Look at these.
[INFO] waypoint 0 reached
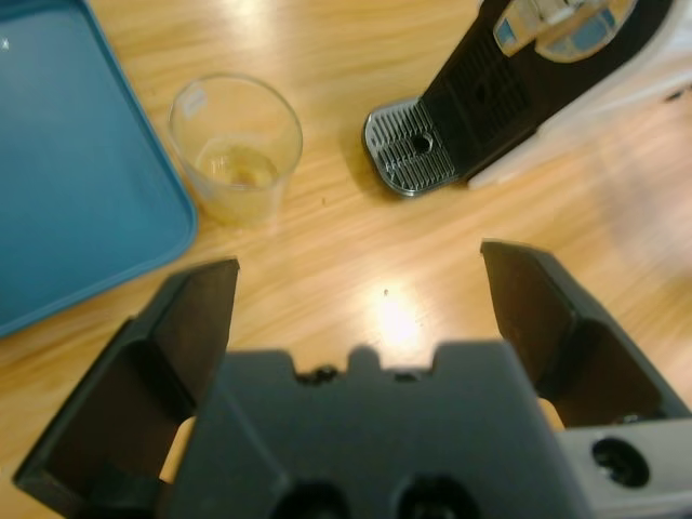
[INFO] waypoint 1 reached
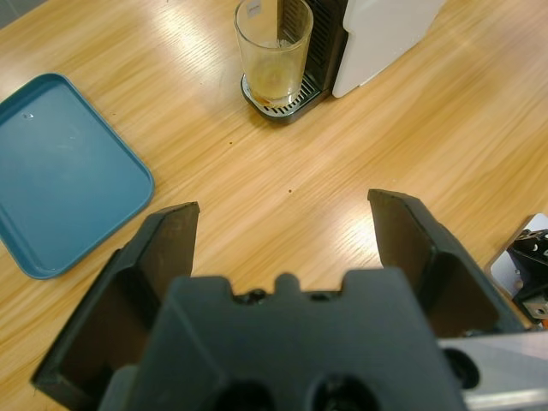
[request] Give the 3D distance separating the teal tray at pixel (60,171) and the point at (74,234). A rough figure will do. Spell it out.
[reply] eight centimetres
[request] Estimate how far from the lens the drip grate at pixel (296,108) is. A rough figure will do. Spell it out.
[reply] thirty-one centimetres
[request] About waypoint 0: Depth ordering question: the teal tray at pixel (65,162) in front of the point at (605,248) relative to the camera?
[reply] yep
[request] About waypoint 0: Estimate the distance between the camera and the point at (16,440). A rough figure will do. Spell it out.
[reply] twenty centimetres
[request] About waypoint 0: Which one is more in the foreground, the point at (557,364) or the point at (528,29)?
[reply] the point at (557,364)
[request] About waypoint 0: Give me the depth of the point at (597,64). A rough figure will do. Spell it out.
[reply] seventeen centimetres
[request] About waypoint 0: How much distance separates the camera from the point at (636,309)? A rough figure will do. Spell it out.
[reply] thirty-eight centimetres
